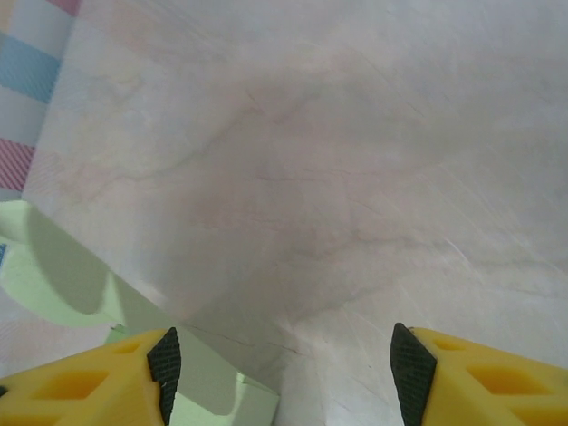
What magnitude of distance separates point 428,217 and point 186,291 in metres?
0.203

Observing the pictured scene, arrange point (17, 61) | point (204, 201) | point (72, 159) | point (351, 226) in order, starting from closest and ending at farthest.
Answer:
point (351, 226) < point (204, 201) < point (72, 159) < point (17, 61)

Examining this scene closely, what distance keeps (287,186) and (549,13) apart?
16.9 centimetres

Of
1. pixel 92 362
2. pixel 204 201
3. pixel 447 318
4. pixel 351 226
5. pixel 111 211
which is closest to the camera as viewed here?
pixel 92 362

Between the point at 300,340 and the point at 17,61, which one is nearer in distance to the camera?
the point at 300,340

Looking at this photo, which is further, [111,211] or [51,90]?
[51,90]

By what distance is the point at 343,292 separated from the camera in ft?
0.695

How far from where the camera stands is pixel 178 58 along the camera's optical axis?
0.379m

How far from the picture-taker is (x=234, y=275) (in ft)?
0.880

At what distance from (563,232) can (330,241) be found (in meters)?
0.116

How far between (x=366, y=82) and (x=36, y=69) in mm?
680

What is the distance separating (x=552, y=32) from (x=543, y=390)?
0.182 metres

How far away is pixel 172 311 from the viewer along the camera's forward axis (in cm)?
30.4

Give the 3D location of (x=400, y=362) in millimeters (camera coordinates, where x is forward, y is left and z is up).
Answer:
(87, -29, -36)

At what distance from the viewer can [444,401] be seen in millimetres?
65

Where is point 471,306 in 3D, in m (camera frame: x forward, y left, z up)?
(0.170, -0.090, -0.045)

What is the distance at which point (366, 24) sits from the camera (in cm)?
23.9

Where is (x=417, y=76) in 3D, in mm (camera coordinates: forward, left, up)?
(209, -78, 80)

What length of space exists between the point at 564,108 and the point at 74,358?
20.9cm

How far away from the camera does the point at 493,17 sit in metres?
0.189

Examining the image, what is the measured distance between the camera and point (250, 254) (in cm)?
26.3

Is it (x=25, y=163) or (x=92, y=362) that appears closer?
(x=92, y=362)

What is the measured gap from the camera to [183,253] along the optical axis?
0.311 meters
